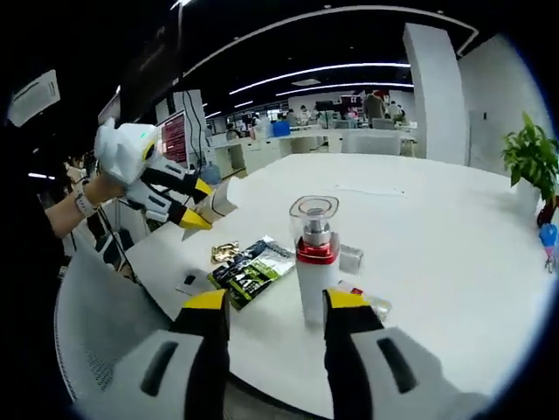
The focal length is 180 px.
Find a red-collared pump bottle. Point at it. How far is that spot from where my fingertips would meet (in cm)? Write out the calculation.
Where the fingertips would meet: at (292, 285), depth ≈ 12.8 cm
Red-collared pump bottle: at (313, 223), depth ≈ 14.5 cm
Ahead = object depth - fingertip depth = 14.5 - 12.8 = 1.7 cm
Right of the fingertips ≈ 1.7 cm
Down from the fingertips ≈ -4.4 cm
Distance = √(ahead² + right² + down²) = √(1.7² + 1.7² + (-4.4)²) = 5.0 cm
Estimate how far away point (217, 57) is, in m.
2.65
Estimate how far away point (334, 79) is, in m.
4.12
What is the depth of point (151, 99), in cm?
43.9
